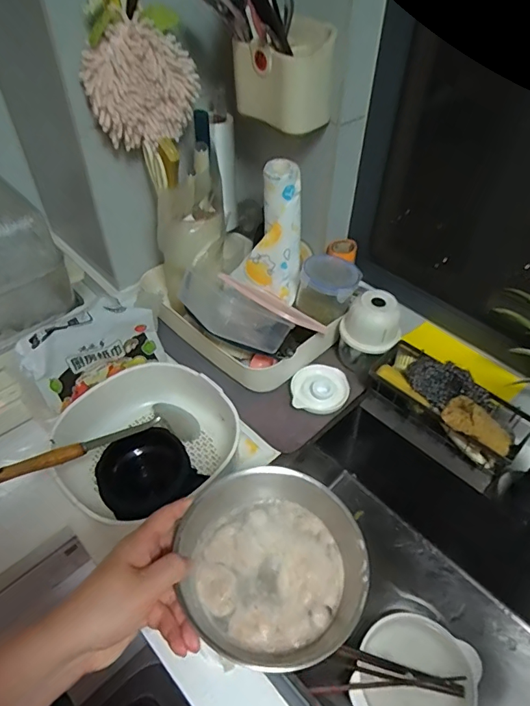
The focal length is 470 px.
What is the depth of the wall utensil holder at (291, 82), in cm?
68.2
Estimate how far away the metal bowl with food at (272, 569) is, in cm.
42.3
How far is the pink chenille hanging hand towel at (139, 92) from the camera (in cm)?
67.7
